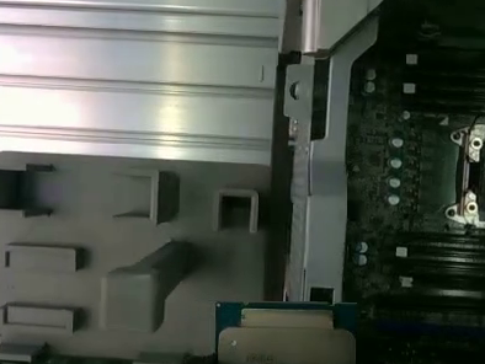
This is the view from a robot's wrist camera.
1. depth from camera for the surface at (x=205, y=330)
37 cm
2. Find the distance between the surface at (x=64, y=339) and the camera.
38 cm
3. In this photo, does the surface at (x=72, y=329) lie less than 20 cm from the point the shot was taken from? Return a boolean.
false
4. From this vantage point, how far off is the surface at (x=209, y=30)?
38 cm
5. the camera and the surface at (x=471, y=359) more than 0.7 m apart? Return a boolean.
false
